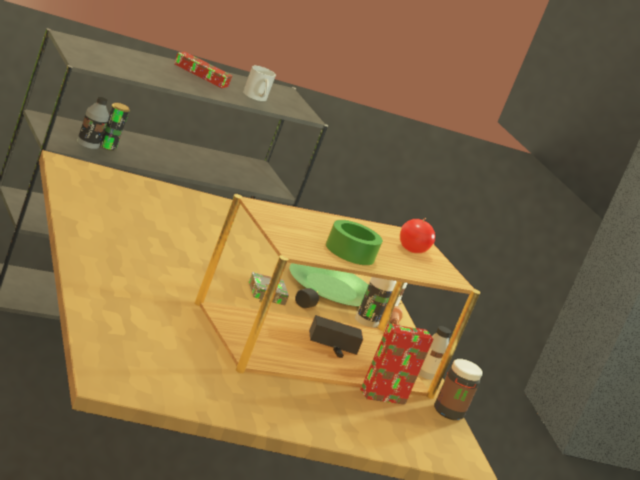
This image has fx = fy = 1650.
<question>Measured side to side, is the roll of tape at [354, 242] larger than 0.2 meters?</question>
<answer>nope</answer>
